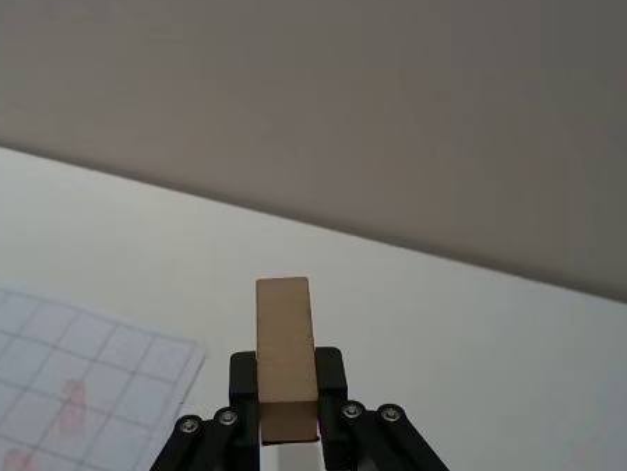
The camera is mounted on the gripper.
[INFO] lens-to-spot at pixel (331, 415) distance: 15.1 cm
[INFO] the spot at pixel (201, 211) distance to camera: 40.2 cm
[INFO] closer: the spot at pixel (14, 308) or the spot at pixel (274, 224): the spot at pixel (14, 308)
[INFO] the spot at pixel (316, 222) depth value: 41.4 cm
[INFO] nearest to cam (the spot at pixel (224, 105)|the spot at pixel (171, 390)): the spot at pixel (171, 390)
